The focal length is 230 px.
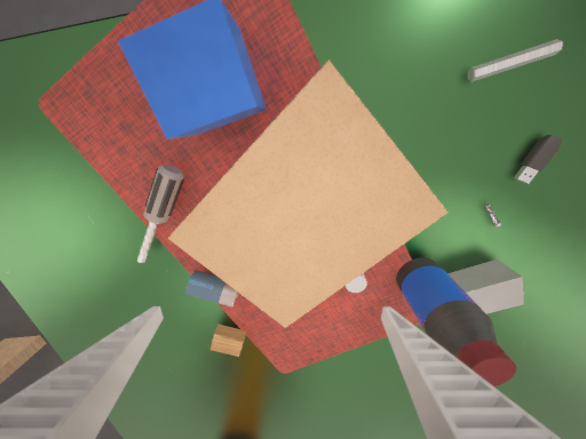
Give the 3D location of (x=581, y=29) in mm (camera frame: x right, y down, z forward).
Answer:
(207, -137, 166)

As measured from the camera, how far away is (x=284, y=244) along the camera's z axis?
19.2 centimetres

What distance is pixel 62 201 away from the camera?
0.231 meters

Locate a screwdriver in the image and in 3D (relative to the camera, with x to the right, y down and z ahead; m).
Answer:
(160,202), at (-0.116, -0.015, 0.203)

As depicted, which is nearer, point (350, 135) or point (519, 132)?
point (350, 135)

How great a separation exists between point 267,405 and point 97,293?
0.286 meters

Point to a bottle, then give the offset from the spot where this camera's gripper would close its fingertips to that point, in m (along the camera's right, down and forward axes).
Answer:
[453,319], offset (0.131, 0.030, 0.061)

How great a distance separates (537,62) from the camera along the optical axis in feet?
0.572

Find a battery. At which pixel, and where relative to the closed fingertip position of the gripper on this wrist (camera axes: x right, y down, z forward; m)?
(211, 288), offset (-0.073, 0.025, 0.123)

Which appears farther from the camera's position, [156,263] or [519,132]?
[156,263]

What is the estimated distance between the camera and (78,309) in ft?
0.941

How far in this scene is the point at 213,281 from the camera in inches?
9.42

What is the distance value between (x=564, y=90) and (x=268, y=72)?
0.762 feet

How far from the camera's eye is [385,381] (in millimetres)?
323

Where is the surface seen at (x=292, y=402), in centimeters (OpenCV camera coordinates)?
(-0.1, 27.7, 34.9)

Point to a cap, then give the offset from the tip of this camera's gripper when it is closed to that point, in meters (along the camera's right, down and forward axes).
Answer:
(357, 284), offset (0.075, 0.019, 0.118)

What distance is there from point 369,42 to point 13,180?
1.128ft

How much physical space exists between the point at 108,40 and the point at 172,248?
181mm

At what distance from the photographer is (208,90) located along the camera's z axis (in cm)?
14.4

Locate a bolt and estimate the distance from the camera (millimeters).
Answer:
(492, 215), 218 millimeters

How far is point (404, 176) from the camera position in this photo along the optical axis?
16.7cm

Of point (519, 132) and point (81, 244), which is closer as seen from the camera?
point (519, 132)

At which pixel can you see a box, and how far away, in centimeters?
(309,204), 17.8 centimeters
